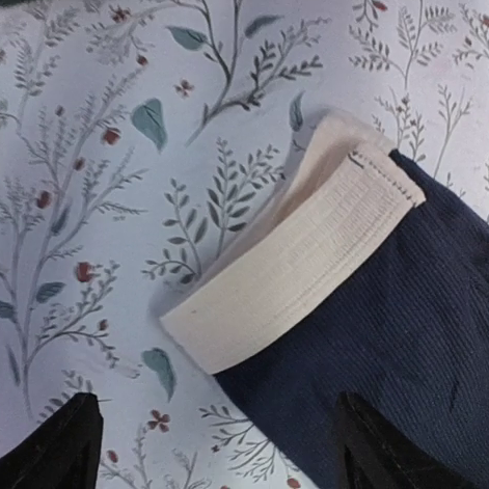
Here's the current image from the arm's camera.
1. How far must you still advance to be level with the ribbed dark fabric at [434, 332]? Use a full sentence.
Along the tool axis, the ribbed dark fabric at [434, 332] sits beyond the tool tip by 1.1 inches.
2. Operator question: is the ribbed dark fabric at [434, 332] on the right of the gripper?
yes
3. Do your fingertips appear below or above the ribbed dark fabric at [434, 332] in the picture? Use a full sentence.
The fingertips appear below the ribbed dark fabric at [434, 332] in the picture.
